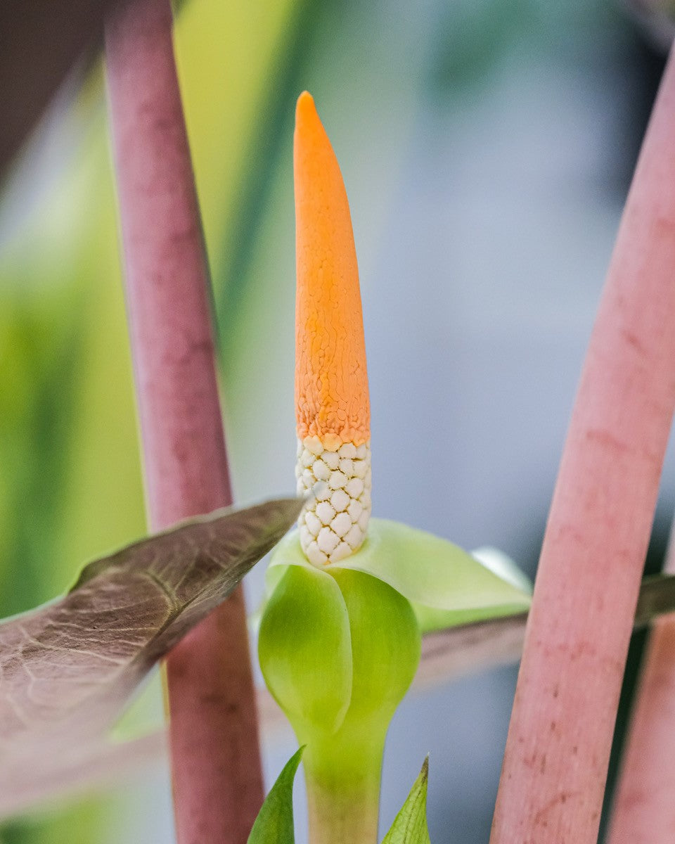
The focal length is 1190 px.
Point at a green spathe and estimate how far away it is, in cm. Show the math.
Location: (427, 574)
Edges: (280, 544), (528, 594)
Size in pixels = sqrt((528 - 280)^2 + (594 - 544)^2) = 253 px
Real size ≈ 4.4 cm
Depth = focal length * real size / size in pixels = 1190 * 4.4 / 253 = 20.7 cm
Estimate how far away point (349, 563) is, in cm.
19.1
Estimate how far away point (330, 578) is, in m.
0.19
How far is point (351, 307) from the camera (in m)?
0.19
